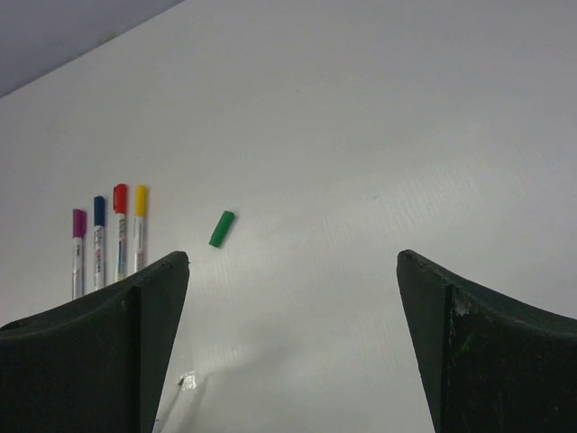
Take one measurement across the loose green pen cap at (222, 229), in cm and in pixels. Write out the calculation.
Actual size ≈ 4.2 cm
Opposite edges: (214, 246), (231, 211)
Apparent size = √((231 - 214)² + (246 - 211)²) = 39 px
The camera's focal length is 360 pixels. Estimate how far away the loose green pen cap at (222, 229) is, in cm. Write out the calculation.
Distance from the camera = focal length × actual size / apparent size = 360 × 4.2 / 39 = 38.8 cm
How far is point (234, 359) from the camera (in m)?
0.343
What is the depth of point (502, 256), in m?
0.295
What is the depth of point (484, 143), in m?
0.327
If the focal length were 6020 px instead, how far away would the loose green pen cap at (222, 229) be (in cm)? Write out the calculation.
Distance from the camera = focal length × actual size / apparent size = 6020 × 4.2 / 39 = 648.3 cm
